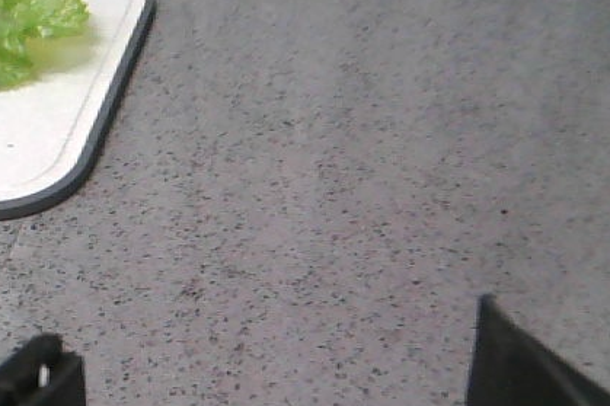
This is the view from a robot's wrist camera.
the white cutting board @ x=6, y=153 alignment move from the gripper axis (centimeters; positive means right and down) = -13, 4
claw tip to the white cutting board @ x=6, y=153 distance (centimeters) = 29
